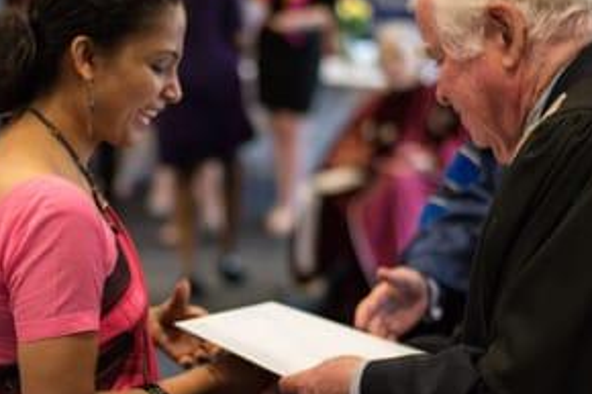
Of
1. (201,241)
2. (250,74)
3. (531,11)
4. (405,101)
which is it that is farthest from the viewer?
(250,74)

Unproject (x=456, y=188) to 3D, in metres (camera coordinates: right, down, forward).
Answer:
(0.31, -0.02, 3.32)

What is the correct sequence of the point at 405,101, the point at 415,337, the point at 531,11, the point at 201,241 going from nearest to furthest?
the point at 531,11
the point at 415,337
the point at 405,101
the point at 201,241

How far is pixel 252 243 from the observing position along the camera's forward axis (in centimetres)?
868

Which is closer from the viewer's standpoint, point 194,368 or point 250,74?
point 194,368

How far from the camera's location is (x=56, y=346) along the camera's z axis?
201 cm

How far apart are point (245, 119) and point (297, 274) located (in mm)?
734

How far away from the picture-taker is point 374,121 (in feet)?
22.4

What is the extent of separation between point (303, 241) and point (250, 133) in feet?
1.96

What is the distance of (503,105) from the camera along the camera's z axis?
6.81 ft

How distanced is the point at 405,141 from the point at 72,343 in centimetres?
475

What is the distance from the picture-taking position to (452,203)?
3.30 meters

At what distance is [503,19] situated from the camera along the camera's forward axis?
2023 mm

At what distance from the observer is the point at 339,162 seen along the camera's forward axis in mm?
7061

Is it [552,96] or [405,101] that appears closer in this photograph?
[552,96]

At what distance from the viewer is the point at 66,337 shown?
79.2 inches

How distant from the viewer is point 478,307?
2.01 m

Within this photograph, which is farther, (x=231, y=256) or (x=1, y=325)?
(x=231, y=256)

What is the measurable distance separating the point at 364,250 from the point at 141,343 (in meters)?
4.38

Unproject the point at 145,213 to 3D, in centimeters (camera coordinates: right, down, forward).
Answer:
(-83, 9, 956)

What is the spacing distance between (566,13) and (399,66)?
4815 mm

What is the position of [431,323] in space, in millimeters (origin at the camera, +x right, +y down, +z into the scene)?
(241, 225, 3086)

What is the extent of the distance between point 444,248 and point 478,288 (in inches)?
46.1
